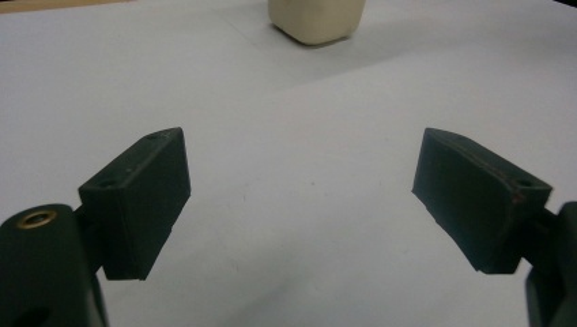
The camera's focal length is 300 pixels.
From the lens, point (80, 179) is about 16.7 centimeters away.
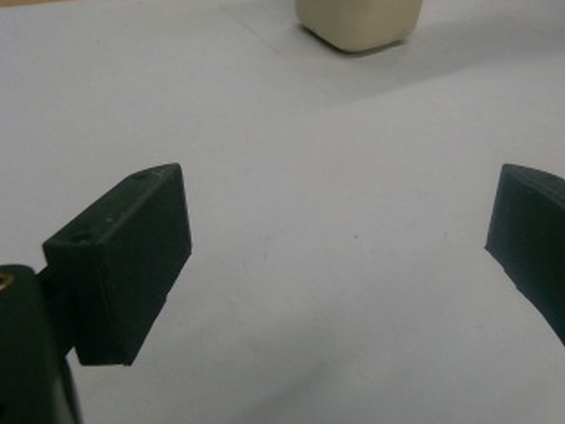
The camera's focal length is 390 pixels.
From the lens, point (381, 103) is about 25.2 centimeters away.
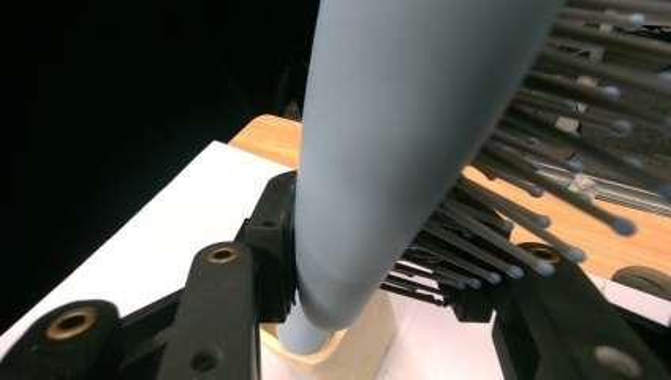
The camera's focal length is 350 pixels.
From the lens, point (144, 117) is about 106.0 centimeters away.
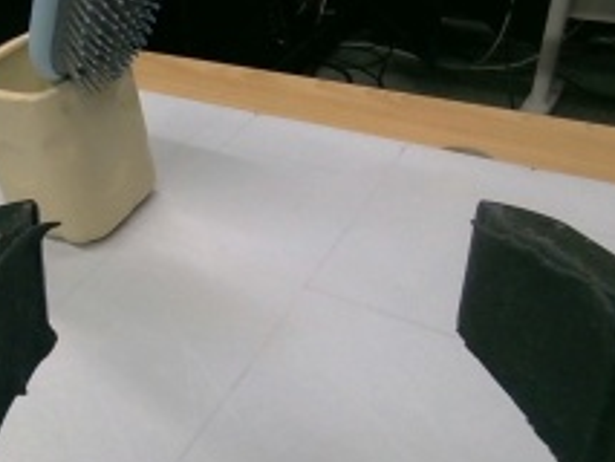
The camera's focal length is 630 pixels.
From the lens, point (157, 316) is about 32.9 centimeters away.
